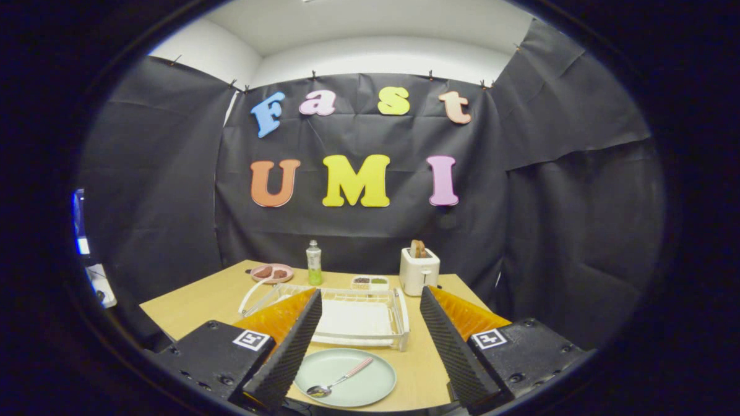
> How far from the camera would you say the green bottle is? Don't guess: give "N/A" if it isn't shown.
29 in.
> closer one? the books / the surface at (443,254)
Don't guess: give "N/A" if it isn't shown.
N/A
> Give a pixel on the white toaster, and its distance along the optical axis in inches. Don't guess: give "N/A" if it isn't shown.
(419,271), 26 in
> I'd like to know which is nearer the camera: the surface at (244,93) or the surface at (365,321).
The surface at (365,321).
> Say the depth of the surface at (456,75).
41 in.
